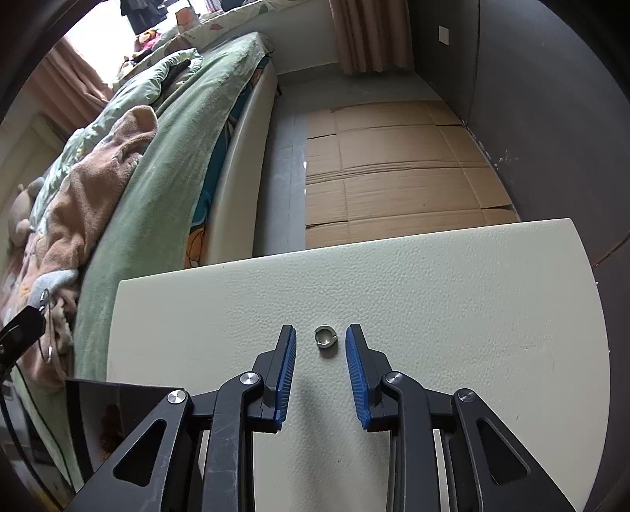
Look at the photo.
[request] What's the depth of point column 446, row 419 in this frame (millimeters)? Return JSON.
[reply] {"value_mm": 61}
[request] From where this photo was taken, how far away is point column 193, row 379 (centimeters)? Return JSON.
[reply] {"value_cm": 13.9}
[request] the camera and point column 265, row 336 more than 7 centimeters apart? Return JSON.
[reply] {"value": true}
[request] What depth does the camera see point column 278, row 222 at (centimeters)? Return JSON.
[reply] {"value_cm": 72.9}
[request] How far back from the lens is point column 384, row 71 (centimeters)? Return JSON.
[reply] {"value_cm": 103.1}
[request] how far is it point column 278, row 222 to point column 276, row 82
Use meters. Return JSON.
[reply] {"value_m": 0.903}
